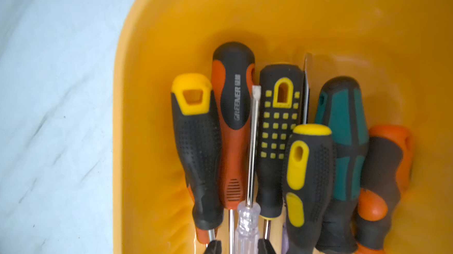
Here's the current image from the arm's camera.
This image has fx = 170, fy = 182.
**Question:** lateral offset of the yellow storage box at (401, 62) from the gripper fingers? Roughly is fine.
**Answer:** Right 0.09 m

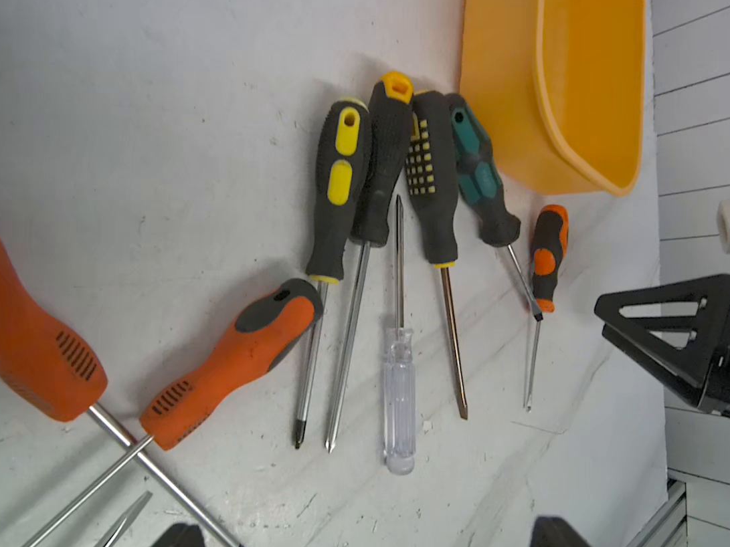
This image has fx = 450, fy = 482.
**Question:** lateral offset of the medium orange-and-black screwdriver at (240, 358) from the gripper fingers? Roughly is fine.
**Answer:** Left 0.04 m

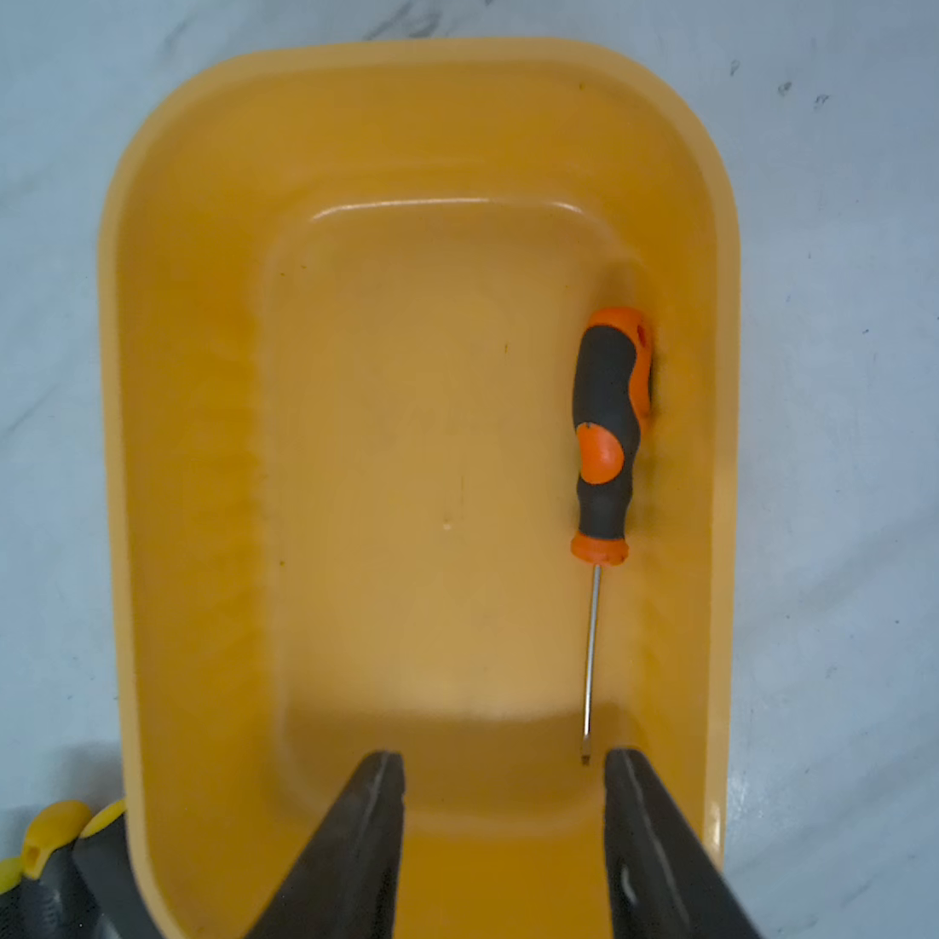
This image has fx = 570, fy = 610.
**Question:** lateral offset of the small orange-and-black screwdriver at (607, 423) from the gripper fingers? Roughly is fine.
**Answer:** Right 0.03 m

